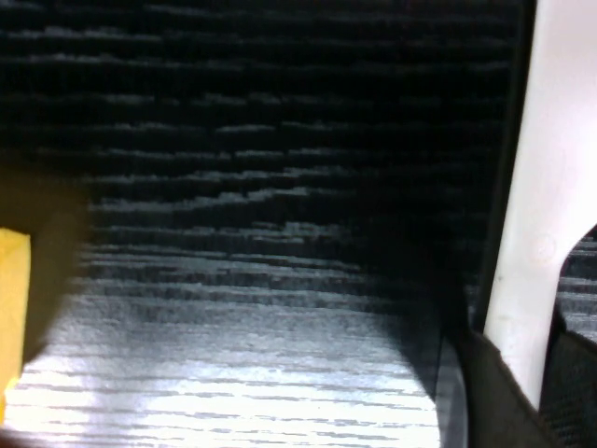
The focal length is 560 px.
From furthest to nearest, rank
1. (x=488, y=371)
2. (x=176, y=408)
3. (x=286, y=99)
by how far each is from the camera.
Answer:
1. (x=176, y=408)
2. (x=286, y=99)
3. (x=488, y=371)

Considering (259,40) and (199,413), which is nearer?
(259,40)

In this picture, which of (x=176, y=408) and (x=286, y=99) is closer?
(x=286, y=99)

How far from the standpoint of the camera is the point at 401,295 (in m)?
0.129

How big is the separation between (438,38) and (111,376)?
10.3 centimetres

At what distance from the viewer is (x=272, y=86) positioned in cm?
11.3

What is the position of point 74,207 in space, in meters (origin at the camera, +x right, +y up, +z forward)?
(-0.047, 0.005, 0.120)

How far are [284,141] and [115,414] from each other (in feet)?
0.254

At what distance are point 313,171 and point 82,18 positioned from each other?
0.054m

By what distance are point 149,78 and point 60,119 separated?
2.0cm

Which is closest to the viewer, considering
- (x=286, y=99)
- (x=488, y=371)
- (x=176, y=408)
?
(x=488, y=371)

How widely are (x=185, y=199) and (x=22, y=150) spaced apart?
0.111 ft

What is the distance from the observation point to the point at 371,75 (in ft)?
0.371

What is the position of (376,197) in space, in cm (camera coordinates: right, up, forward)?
(1.7, 0.7, 12.1)

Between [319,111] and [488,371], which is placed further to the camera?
[319,111]

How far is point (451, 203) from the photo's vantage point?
0.401ft

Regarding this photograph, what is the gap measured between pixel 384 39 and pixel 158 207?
5.8cm

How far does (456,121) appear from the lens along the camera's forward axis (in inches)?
4.59

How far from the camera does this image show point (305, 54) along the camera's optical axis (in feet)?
0.366

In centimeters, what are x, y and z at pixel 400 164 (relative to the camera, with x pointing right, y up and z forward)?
(2.2, 1.4, 11.9)

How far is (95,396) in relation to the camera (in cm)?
13.4

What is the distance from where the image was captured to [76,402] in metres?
0.135

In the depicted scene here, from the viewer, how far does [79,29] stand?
10.9 centimetres
